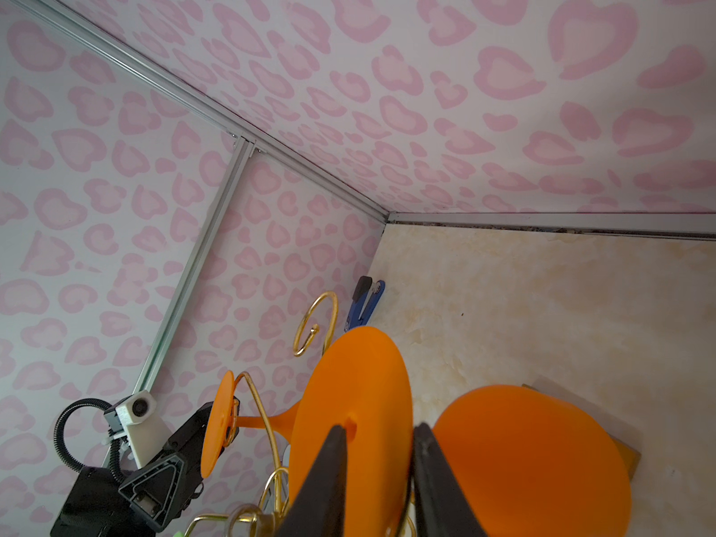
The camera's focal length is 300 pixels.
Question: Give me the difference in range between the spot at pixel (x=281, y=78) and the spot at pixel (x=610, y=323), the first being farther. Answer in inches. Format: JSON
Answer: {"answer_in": 5.3}

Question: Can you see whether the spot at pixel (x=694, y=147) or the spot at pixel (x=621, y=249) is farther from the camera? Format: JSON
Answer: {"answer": "spot at pixel (x=621, y=249)"}

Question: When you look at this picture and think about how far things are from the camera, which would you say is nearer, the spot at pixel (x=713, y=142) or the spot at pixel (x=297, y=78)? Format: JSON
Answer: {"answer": "spot at pixel (x=713, y=142)"}

